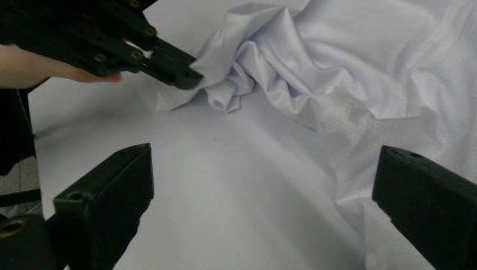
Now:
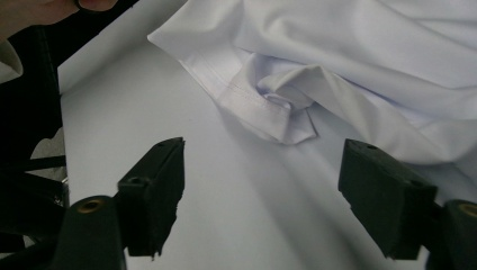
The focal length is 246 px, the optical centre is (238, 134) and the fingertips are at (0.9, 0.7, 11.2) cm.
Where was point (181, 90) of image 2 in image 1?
[139, 107]
